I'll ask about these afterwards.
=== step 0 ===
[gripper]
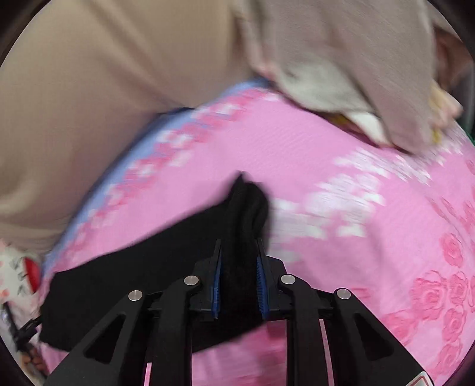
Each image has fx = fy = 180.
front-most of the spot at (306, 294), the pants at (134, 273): spot at (306, 294)
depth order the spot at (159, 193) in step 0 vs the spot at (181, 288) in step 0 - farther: spot at (159, 193) in step 0
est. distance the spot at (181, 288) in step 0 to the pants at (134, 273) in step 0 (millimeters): 188
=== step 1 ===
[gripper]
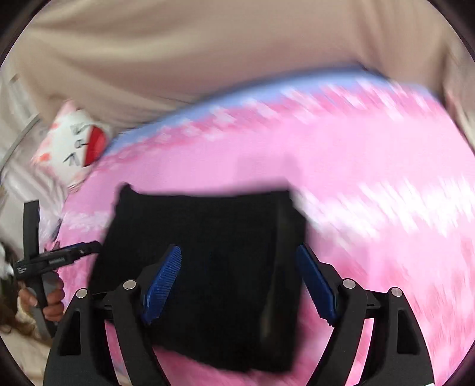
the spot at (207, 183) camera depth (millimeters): 291
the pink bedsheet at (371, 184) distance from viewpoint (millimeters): 188
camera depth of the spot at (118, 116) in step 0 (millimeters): 330
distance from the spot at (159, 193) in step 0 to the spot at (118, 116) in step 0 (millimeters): 239
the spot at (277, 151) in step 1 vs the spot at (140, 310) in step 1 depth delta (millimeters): 220
